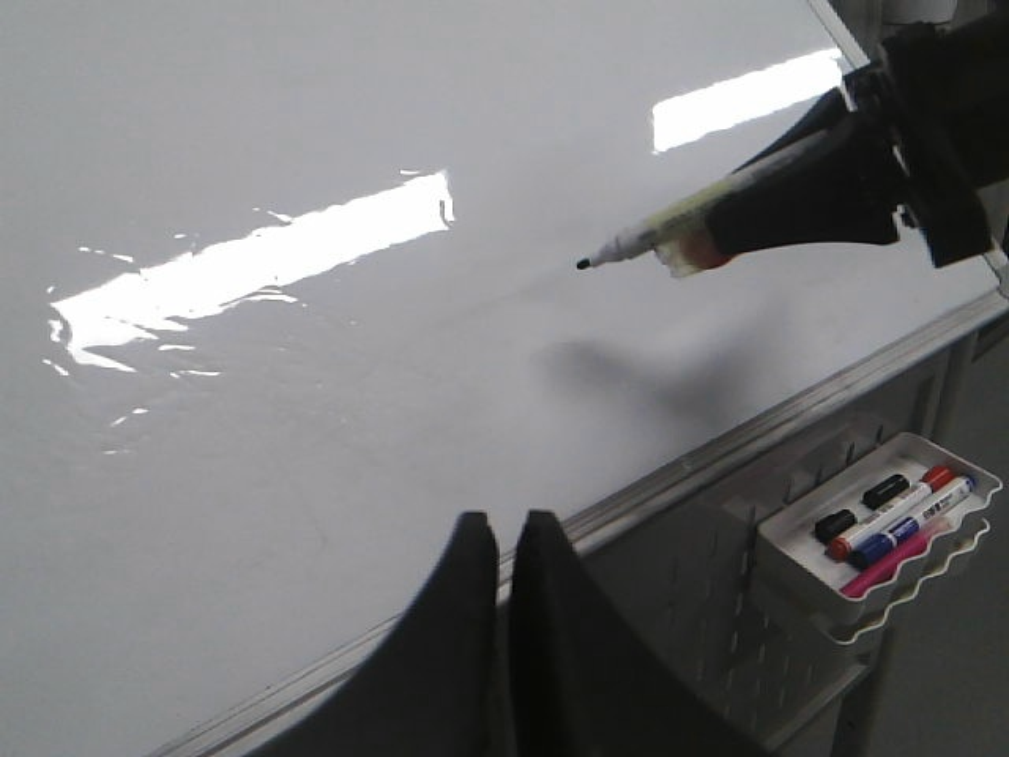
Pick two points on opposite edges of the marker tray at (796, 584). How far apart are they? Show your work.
True size: about 10.7 cm
Edge pixels: (835, 476), (914, 598)
Size in pixels = sqrt((914 - 835)^2 + (598 - 476)^2) = 145 px
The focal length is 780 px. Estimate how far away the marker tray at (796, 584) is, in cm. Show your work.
Depth = focal length * true size / size in pixels = 780 * 10.7 / 145 = 57.6 cm
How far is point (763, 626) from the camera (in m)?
0.654
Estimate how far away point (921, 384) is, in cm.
66.4
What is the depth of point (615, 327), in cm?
43.6
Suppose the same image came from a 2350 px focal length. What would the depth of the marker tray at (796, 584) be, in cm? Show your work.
Depth = focal length * true size / size in pixels = 2350 * 10.7 / 145 = 173.4 cm
